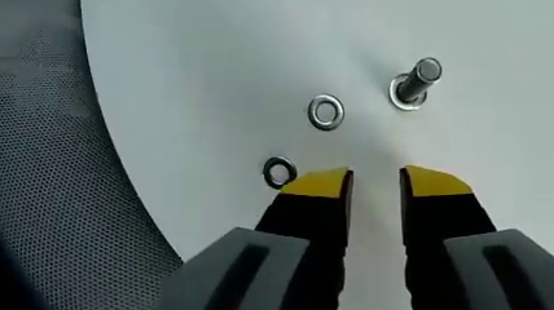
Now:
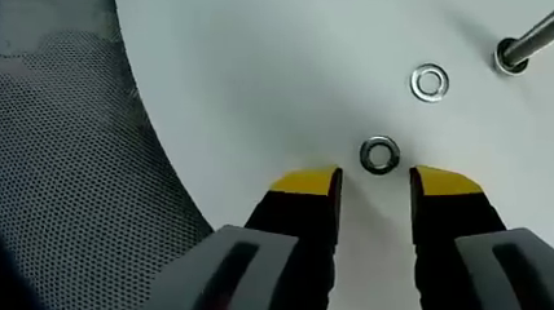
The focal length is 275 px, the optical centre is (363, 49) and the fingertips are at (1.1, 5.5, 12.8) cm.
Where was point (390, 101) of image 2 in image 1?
[293, 125]
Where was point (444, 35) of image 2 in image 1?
[345, 68]
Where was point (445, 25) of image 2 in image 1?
[348, 58]
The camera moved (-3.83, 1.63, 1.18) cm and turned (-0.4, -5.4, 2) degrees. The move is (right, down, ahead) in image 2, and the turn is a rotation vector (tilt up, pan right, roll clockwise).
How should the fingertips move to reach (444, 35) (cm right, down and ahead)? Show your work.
Same point in image 1: (345, 68)
Lens distortion: small
Corrected for the turn = (345, 68) rotated by (0.4, 5.4, -2) degrees = (372, 66)
Parallax in x = 372 − 444 = -72 px
Pixels from centre = 372 − 363 = 9 px
Depth = (focal length × move right − pixels from centre × move ahead) / parallax = (275 × (-3.83) − 9 × 1.18) / (-72) = (-1053.25 − 10.62) / (-72) = -1063.87 / (-72) = 14.8 cm
Right of the camera ≈ 4.5 cm
Down from the camera ≈ -0.8 cm
From the fingertips = (right, down, depth) − fingertips = (4.5, -0.8, 14.8) − (1.1, 5.5, 12.8) = (3.4, -6.3, 2.0) cm
Is that point where the fingertips would close? no
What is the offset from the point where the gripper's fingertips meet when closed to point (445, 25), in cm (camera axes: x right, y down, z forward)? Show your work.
Same point in image 1: (348, 58)
Lens distortion: small
Corrected for the turn = (348, 58) rotated by (0.4, 5.4, -2) degrees = (374, 56)
Parallax in x = 374 − 445 = -71 px
Pixels from centre = 374 − 363 = 11 px
Depth = (focal length × move right − pixels from centre × move ahead) / parallax = (275 × (-3.83) − 11 × 1.18) / (-71) = (-1053.25 − 12.98) / (-71) = -1066.23 / (-71) = 15.0 cm
Right of the camera ≈ 4.6 cm
Down from the camera ≈ -1.4 cm
From the fingertips = (right, down, depth) − fingertips = (4.6, -1.4, 15.0) − (1.1, 5.5, 12.8) = (3.5, -6.9, 2.2) cm
Is that point where the fingertips would close? no
